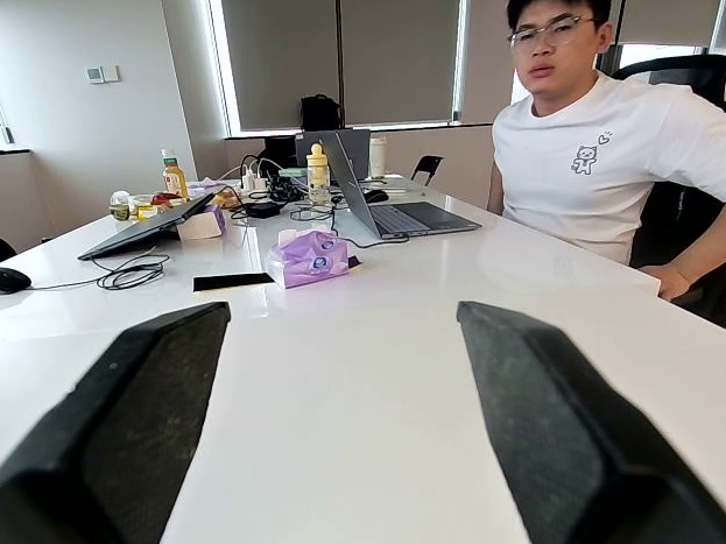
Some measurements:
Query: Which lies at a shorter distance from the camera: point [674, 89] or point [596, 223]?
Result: Point [674, 89]
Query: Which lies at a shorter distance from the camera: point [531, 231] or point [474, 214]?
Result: Point [531, 231]
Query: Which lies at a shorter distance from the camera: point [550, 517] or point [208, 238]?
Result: Point [550, 517]
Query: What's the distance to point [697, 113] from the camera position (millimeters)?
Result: Roughly 640 mm
